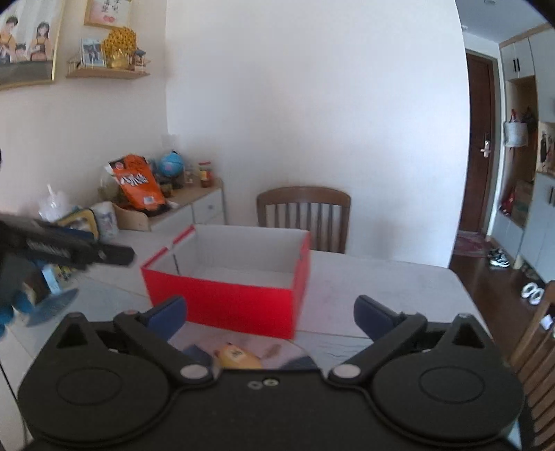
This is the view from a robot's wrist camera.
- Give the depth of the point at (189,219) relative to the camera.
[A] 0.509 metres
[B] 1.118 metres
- B
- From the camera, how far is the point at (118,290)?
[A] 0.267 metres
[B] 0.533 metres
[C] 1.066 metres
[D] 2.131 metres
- B
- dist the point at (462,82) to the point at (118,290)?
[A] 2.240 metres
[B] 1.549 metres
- B
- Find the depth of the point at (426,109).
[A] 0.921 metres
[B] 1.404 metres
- A
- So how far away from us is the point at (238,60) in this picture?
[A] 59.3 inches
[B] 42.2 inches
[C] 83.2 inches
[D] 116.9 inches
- B
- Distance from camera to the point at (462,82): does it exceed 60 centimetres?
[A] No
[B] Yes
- B
